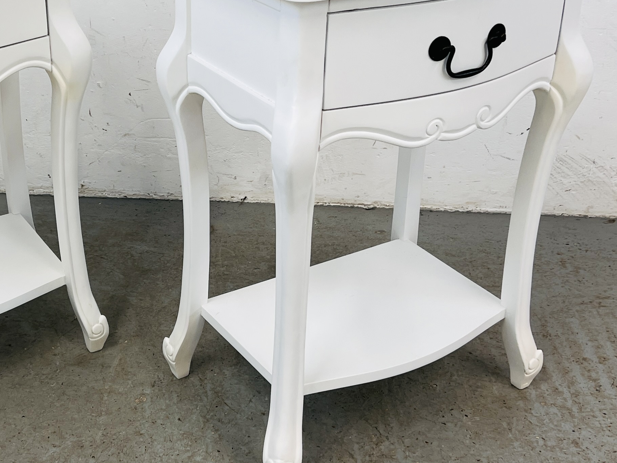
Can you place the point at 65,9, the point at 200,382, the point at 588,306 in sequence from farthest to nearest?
the point at 588,306
the point at 200,382
the point at 65,9

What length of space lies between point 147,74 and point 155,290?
59 cm

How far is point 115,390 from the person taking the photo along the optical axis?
1.81 m

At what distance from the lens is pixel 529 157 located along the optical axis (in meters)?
1.68

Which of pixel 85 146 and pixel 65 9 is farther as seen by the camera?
pixel 85 146

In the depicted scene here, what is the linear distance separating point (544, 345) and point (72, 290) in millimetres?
1024

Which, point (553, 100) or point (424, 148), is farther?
point (424, 148)

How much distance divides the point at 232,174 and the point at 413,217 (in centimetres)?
65

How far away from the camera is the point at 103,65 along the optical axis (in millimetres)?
2303

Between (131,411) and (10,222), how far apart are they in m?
0.54

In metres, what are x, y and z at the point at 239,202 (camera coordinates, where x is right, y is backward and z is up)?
(-0.20, -2.54, 0.08)

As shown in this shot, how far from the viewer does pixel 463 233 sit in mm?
2470

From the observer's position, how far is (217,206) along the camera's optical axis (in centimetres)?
253

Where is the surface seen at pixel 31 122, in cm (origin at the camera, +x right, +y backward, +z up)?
(-77, -240, 30)

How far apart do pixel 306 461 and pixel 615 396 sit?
662 millimetres

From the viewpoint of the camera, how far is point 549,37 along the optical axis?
1.49 metres

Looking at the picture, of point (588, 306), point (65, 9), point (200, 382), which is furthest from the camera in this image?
point (588, 306)

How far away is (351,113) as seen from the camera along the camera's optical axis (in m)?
1.30

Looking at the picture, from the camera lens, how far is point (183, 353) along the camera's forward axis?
182 centimetres

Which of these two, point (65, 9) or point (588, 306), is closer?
point (65, 9)

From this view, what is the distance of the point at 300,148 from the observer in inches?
49.9

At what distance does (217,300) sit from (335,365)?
0.28 meters

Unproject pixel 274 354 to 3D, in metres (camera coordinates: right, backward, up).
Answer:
(-0.06, -1.52, -0.20)
